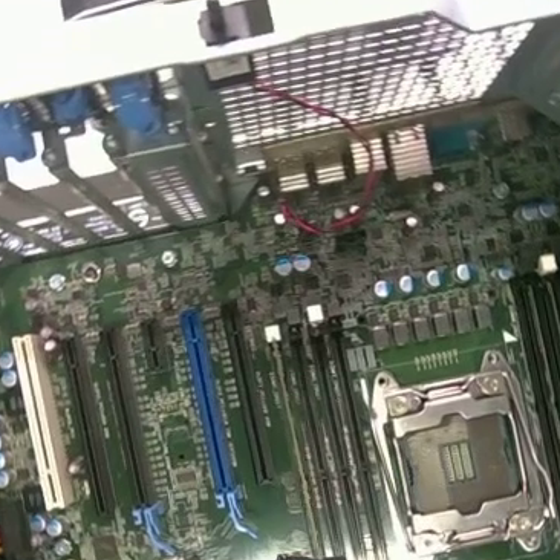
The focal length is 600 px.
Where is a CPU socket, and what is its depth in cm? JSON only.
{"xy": [467, 484], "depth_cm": 29.9}
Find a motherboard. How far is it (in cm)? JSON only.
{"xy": [227, 400], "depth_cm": 30.4}
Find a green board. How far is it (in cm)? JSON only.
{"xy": [433, 224], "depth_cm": 30.4}
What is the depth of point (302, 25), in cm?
15.4
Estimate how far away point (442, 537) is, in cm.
29.8
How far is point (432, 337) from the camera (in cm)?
30.2
